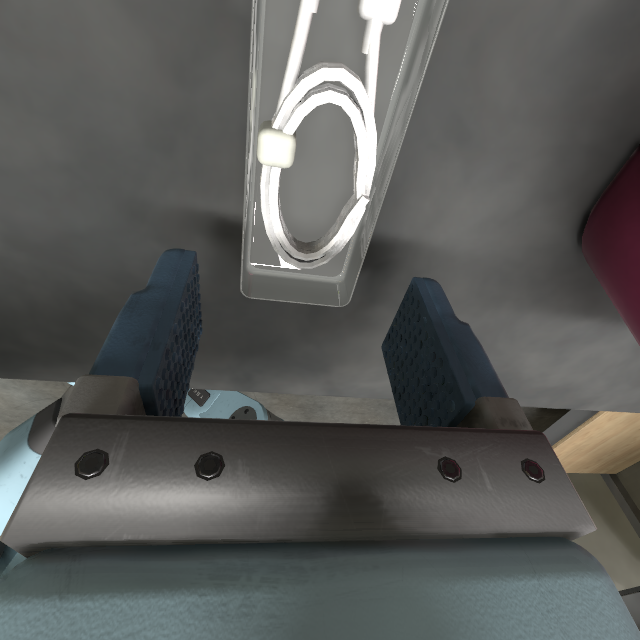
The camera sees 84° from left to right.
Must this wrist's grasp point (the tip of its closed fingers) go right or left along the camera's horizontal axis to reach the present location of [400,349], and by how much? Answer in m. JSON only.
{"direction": "right", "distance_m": 0.036}

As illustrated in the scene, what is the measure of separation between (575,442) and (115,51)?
1.801 m

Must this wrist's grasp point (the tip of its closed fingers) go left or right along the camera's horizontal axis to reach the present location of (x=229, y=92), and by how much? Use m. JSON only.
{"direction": "left", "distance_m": 0.022}

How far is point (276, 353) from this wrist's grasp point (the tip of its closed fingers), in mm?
74

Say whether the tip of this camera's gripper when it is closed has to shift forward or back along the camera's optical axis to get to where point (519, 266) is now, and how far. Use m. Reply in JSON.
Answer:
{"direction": "forward", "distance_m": 0.035}

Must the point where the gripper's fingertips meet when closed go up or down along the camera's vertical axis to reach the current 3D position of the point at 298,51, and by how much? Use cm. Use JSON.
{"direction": "up", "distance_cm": 6.8}

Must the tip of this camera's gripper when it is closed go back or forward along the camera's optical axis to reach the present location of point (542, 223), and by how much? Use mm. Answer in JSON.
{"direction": "forward", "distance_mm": 19}

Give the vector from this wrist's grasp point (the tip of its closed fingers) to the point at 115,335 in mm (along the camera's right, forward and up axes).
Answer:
(-41, -49, -9)

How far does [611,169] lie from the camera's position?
135mm

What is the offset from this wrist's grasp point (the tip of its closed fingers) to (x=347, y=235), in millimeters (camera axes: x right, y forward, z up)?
(17, 2, 26)

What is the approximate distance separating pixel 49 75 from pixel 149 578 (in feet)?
0.438

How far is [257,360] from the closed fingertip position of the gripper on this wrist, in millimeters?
82

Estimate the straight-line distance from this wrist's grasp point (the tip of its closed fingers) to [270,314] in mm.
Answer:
50

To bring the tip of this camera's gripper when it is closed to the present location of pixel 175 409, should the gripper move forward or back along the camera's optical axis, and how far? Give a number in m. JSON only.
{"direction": "back", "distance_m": 0.030}

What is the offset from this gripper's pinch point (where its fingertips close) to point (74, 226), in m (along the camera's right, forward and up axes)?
(-0.089, 0.007, 0.031)

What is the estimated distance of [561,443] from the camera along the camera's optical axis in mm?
1425

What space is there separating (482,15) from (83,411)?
14.2cm

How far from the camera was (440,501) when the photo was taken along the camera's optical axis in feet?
0.202

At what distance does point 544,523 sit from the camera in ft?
0.204

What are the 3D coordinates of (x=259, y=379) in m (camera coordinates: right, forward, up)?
(-0.037, 0.215, -0.036)
